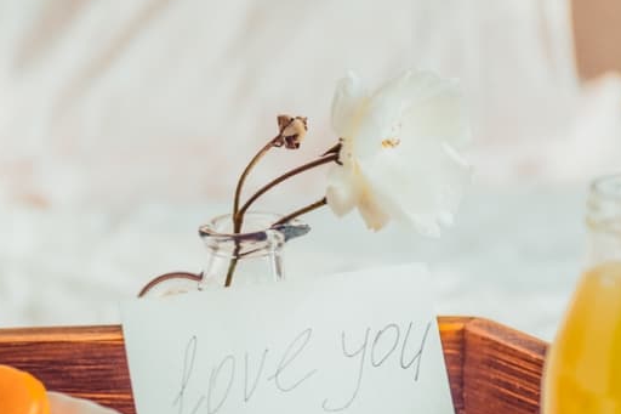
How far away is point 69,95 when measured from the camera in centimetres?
137

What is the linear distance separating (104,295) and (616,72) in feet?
4.61

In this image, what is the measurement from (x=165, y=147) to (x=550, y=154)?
0.40 metres

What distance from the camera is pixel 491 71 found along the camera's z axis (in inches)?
57.0

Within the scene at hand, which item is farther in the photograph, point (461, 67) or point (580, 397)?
point (461, 67)

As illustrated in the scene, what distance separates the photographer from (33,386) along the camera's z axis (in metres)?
0.58

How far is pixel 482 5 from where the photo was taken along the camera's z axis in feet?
4.74

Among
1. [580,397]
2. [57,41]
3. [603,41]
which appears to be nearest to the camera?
[580,397]

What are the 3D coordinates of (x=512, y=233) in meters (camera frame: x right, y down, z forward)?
(0.19, 0.02, 1.27)

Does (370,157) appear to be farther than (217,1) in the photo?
No

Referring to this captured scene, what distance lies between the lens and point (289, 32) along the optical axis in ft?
4.54

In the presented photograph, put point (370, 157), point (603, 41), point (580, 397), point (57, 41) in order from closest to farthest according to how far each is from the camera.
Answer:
1. point (580, 397)
2. point (370, 157)
3. point (57, 41)
4. point (603, 41)

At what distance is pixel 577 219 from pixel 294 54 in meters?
0.32

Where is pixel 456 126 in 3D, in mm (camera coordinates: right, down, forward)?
(64, -35, 610)

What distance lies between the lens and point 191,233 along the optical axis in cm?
128

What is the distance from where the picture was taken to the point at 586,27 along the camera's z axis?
2.29 m

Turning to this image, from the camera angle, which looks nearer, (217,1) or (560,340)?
(560,340)

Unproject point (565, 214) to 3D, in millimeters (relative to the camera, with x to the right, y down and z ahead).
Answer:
(244, 7, 1323)

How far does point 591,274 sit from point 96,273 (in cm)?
71

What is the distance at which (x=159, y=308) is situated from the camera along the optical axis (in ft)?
2.05

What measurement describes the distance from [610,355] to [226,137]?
0.92m

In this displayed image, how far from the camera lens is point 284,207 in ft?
4.39

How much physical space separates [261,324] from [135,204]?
76cm
